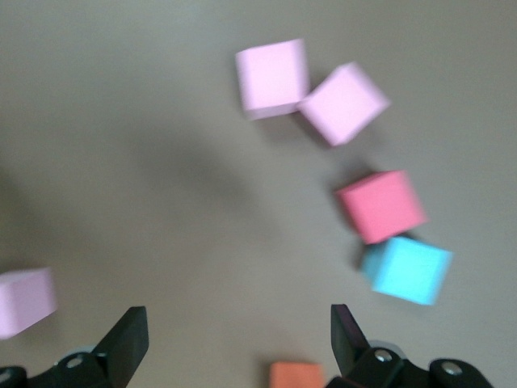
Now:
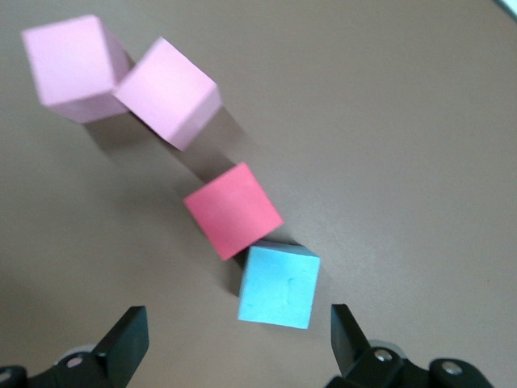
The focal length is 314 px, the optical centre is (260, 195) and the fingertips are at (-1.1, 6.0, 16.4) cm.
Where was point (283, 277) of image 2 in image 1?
[416, 264]
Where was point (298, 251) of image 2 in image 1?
[433, 245]
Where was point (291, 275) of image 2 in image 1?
[423, 262]
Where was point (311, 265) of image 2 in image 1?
[443, 257]
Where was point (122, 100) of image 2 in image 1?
[301, 109]
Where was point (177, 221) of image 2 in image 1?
[324, 206]
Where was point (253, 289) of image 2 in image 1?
[388, 270]
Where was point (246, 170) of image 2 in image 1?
[404, 176]
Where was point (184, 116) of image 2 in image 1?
[353, 127]
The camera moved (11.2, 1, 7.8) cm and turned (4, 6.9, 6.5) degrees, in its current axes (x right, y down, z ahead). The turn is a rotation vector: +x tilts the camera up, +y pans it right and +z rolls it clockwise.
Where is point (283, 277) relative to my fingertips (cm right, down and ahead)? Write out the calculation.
Same point in image 1: (416, 264)
Lens distortion: small
With the camera's turn undone = (416, 264) rotated by (-4, -6.9, -6.5) degrees = (381, 268)
Parallax in x = 381 − 283 = 98 px
Pixels from centre = 381 − 260 = 121 px
Depth = (focal length × move right − pixels from centre × move ahead) ÷ parallax = (314 × 11.2 − 121 × 7.8) ÷ 98 = (3516.8 − 943.8) ÷ 98 = 2573 ÷ 98 = 26.3 cm
Right of the camera = (x − centre x) × depth ÷ focal length = (283 − 260) × 26.3 ÷ 314 = 1.9 cm
Down from the camera = (y − centre y) × depth ÷ focal length = (277 − 195) × 26.3 ÷ 314 = 6.9 cm
Offset = (right, down, depth) − fingertips = (1.9, 6.9, 26.3) − (-1.1, 6.0, 16.4) = (3.0, 0.9, 9.9) cm
Would the fingertips close on that exact spot? no
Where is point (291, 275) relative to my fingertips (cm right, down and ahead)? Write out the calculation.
Same point in image 1: (423, 262)
Lens distortion: small
With the camera's turn undone = (423, 262) rotated by (-4, -6.9, -6.5) degrees = (387, 265)
Parallax in x = 387 − 291 = 96 px
Pixels from centre = 387 − 260 = 127 px
Depth = (focal length × move right − pixels from centre × move ahead) ÷ parallax = (314 × 11.2 − 127 × 7.8) ÷ 96 = (3516.8 − 990.6) ÷ 96 = 2526.2 ÷ 96 = 26.3 cm
Right of the camera = (x − centre x) × depth ÷ focal length = (291 − 260) × 26.3 ÷ 314 = 2.6 cm
Down from the camera = (y − centre y) × depth ÷ focal length = (275 − 195) × 26.3 ÷ 314 = 6.7 cm
Offset = (right, down, depth) − fingertips = (2.6, 6.7, 26.3) − (-1.1, 6.0, 16.4) = (3.7, 0.7, 9.9) cm
Would the fingertips close on that exact spot? no
